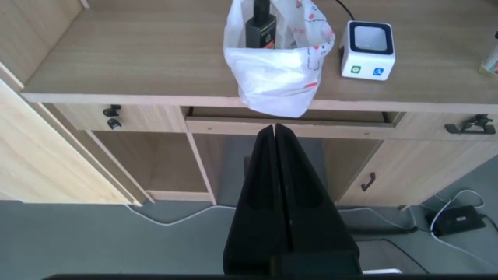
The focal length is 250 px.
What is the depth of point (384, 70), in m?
0.530
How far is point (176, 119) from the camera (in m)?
0.620
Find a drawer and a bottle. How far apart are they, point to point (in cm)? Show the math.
Drawer: pixel (322, 124), depth ≈ 60.9 cm
Bottle: pixel (261, 23), depth ≈ 50.7 cm
Difference across the image ≈ 24.7 cm
Depth difference = 60.9 - 50.7 = 10.2 cm
Distance = √(difference across the image² + depth difference²) = √(24.7² + 10.2²) = 26.7 cm
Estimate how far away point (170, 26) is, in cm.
67.1
